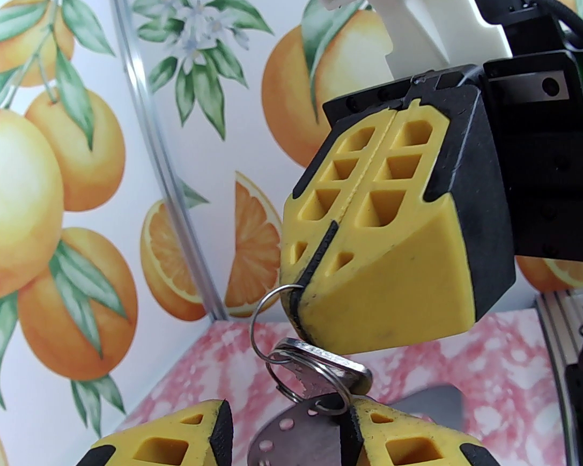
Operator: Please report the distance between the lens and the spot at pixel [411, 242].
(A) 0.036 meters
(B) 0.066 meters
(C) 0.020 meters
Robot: B
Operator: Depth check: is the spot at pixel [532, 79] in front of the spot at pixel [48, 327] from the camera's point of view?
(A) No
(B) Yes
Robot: B
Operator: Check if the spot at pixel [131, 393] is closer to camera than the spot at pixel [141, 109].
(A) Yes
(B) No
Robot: A
